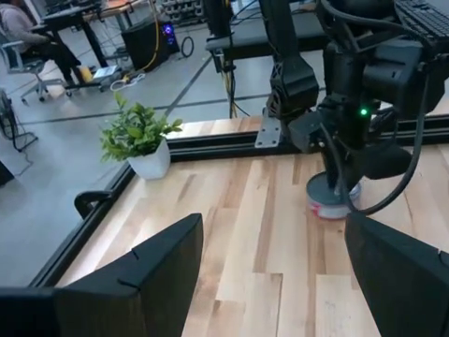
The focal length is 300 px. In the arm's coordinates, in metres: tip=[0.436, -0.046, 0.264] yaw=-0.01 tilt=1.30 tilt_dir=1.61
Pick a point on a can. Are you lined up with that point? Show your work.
Can: at (329, 198)
Where the gripper would land if lowered straight down: below the picture
Gap right in the picture ≈ 0.067 m
Gap up in the picture ≈ 0.279 m
Picture right, in the arm's axes = (cos(yaw), sin(yaw)) = (cos(-0.01), sin(-0.01)) = (1.000, -0.010)
Picture up, in the arm's axes = (-sin(yaw), cos(yaw)) = (0.010, 1.000)
Move = gap right × picture right + gap up × picture up = 0.067 × (1.000, -0.010) + 0.279 × (0.010, 1.000) = (0.070, 0.278) m
Goal = tip + move = (0.436, -0.046) + (0.070, 0.278) = (0.506, 0.232) m
Distance to move = √(0.070² + 0.278²) = 0.287 m
Lined up (within 0.02 m)? 0.287 ≥ 0.02, so no
